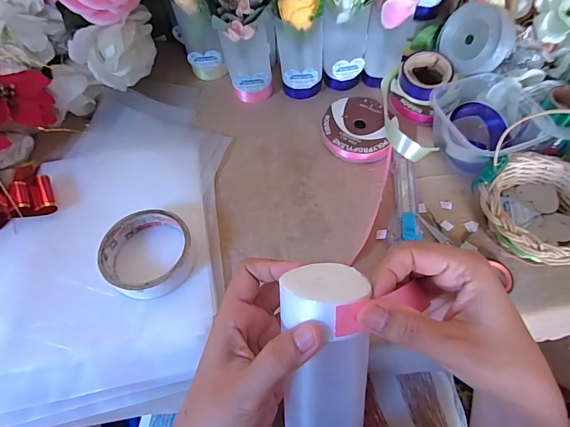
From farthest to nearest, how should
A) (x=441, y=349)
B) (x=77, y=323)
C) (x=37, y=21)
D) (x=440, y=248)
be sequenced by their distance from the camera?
(x=37, y=21)
(x=77, y=323)
(x=440, y=248)
(x=441, y=349)

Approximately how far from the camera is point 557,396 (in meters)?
0.213

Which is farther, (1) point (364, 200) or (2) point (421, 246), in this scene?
(1) point (364, 200)

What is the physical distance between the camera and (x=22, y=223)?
410mm

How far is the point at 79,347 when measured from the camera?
34.8cm

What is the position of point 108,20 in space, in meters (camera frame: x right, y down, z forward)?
(-0.195, -0.215, 0.433)

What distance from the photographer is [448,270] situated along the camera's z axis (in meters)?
0.207

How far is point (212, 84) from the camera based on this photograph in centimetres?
54.4

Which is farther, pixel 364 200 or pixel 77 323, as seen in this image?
pixel 364 200

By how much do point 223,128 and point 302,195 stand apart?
0.144 m

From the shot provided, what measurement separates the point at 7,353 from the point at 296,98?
0.426m

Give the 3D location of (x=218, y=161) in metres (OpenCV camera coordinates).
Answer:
(-0.080, -0.062, 0.460)

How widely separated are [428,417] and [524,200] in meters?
0.273

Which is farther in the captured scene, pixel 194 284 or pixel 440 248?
pixel 194 284

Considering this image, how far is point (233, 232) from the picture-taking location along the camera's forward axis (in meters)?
0.411

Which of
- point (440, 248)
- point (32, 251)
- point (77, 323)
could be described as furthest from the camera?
point (32, 251)

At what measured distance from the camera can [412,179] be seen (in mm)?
437

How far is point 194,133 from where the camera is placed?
1.598ft

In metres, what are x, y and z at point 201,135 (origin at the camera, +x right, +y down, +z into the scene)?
(-0.104, -0.099, 0.484)

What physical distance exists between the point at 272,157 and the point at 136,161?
161 millimetres

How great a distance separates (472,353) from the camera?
0.189 m

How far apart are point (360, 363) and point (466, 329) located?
6.7 cm

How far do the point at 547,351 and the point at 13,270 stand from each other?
0.817 meters
